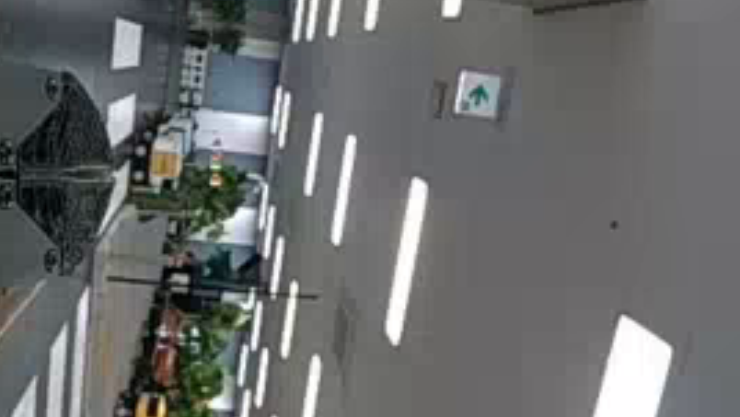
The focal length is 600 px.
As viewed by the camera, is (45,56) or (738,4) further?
(45,56)

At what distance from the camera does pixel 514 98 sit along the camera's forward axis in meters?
3.20

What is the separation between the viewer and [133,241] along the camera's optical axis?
8487 millimetres

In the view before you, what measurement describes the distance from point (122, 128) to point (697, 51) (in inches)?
256.92

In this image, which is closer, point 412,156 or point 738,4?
point 738,4

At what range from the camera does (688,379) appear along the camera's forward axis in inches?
77.27

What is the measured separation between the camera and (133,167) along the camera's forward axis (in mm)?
8486

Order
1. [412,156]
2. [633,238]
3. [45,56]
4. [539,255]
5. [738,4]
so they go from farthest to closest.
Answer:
1. [412,156]
2. [45,56]
3. [539,255]
4. [633,238]
5. [738,4]

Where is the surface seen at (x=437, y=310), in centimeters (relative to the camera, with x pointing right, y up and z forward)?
(42.2, -65.2, 395.3)

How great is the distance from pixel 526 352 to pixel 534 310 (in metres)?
0.20

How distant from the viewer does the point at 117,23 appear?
609.7 centimetres

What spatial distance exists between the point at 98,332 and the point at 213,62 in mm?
6055

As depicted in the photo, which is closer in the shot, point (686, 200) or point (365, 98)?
point (686, 200)

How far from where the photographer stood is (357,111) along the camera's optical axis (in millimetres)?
6712

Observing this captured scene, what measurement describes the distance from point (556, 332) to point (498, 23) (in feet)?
5.86

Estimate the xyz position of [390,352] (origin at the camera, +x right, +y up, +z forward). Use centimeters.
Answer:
(14.6, -111.2, 476.1)

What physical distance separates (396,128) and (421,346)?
1951 mm

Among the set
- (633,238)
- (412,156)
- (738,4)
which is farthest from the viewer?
(412,156)

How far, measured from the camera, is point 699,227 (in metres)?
1.97

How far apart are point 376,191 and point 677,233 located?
12.104ft

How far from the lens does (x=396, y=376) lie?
4.61 m

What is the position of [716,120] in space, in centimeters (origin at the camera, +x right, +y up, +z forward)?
(106.5, 27.7, 193.7)

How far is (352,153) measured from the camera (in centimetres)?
672.7
